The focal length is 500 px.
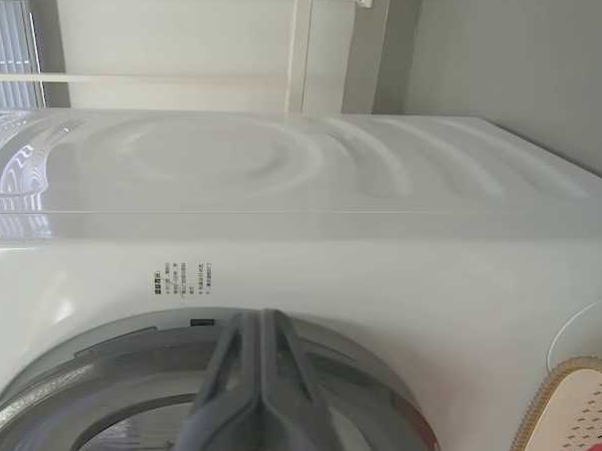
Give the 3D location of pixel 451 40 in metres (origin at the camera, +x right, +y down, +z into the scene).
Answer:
(0.267, -0.331, 0.929)

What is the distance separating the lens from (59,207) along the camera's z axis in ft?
1.222

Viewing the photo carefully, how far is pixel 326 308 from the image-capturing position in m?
0.401

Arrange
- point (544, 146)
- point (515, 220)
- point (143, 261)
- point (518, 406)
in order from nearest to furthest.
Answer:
1. point (143, 261)
2. point (515, 220)
3. point (518, 406)
4. point (544, 146)

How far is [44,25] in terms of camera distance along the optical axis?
98.9 centimetres

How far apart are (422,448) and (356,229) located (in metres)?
0.214

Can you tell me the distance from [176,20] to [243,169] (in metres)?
0.726

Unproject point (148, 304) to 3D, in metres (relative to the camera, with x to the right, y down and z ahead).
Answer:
(-0.119, 0.063, 0.371)

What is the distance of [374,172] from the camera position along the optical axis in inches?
18.63

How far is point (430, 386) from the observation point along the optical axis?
1.533 feet

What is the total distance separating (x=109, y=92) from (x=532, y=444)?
1.014 meters

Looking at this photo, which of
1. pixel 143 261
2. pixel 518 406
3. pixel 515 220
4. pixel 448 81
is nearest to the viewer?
pixel 143 261

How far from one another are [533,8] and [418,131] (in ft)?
0.945

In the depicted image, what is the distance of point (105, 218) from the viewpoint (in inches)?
14.19

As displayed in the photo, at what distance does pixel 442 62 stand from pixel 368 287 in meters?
0.685

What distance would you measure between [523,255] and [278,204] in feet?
0.647

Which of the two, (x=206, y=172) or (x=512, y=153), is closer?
(x=206, y=172)

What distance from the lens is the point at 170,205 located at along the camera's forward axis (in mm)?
388

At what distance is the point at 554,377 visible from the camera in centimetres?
47.2

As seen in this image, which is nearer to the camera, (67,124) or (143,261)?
(143,261)

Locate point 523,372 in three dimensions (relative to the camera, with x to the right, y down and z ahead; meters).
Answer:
(0.206, 0.139, 0.478)

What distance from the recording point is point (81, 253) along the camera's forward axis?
33.9 cm

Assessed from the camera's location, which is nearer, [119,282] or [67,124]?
[119,282]
